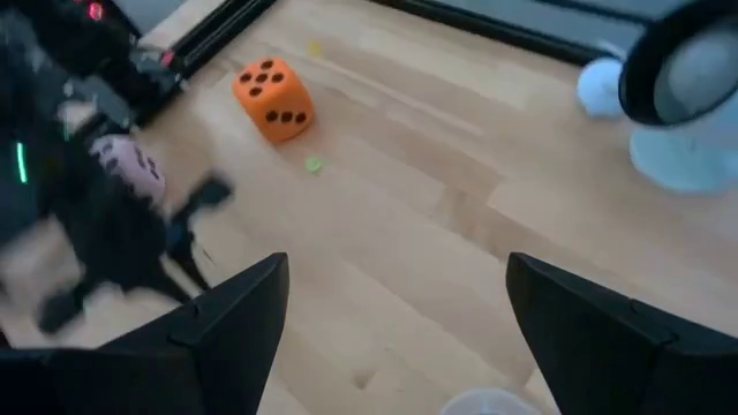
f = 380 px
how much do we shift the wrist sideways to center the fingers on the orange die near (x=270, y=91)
Left: 5.2 inches
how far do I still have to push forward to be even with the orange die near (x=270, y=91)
Approximately 15.3 inches
